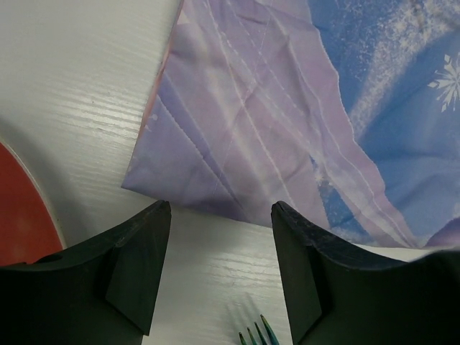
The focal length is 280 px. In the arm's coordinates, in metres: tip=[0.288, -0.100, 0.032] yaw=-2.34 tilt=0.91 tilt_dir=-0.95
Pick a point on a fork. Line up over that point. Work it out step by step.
Fork: pixel (272, 334)
Spot straight below the gripper: (214, 203)
Error right in the image ≈ 0.040 m
Error up in the image ≈ -0.090 m
Image right, in the arm's axes = (cos(yaw), sin(yaw)) = (cos(-2.34), sin(-2.34)) = (-0.696, -0.718)
Image up, in the arm's axes = (-sin(yaw), cos(yaw)) = (0.718, -0.696)
Move = error right * image right + error up * image up = 0.040 * (-0.696, -0.718) + (-0.090) * (0.718, -0.696) = (-0.092, 0.034) m
Target = tip + move = (0.288, -0.100) + (-0.092, 0.034) = (0.196, -0.066) m
Length of the move = sqrt((-0.092)^2 + 0.034^2) = 0.098 m
Already lined up (within 0.02 m)? 0.098 >= 0.02, so no
